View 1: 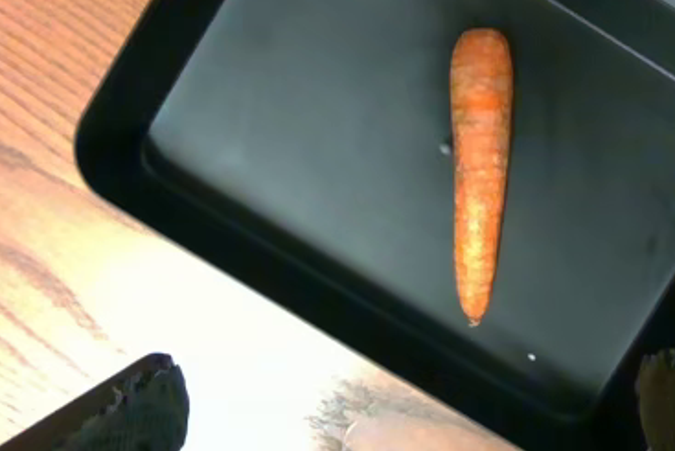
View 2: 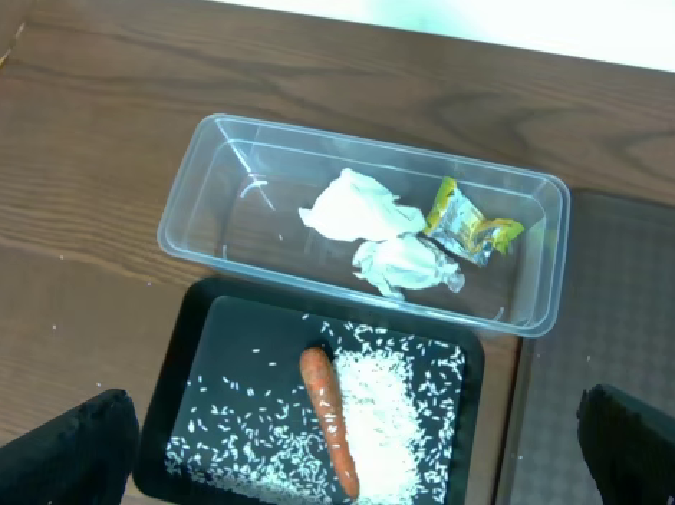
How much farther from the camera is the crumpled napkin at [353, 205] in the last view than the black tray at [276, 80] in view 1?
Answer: 142 millimetres
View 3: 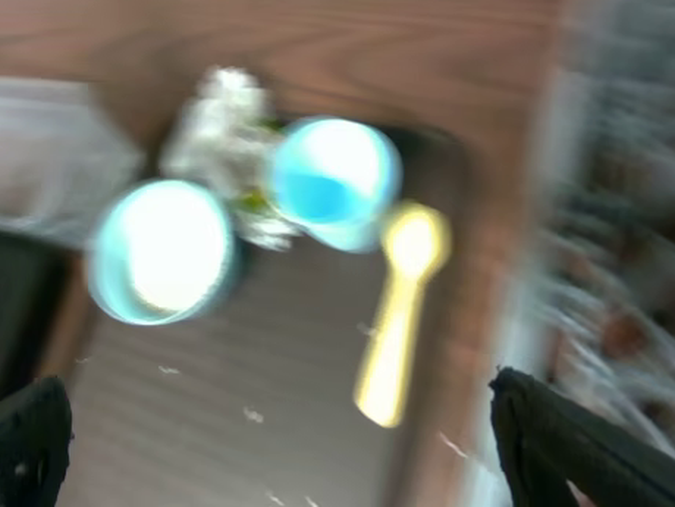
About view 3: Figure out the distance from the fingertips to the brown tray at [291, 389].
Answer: 270 millimetres
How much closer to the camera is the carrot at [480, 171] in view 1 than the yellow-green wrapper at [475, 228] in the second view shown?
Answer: 176 millimetres
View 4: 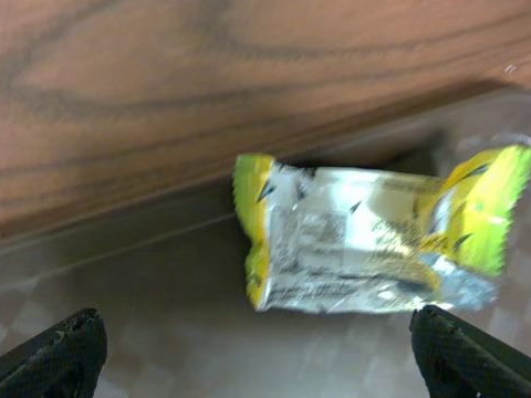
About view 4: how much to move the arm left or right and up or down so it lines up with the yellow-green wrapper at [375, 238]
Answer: 45 millimetres to the right, 2 millimetres up
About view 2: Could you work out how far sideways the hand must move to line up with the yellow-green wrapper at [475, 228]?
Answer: 112 millimetres to the right
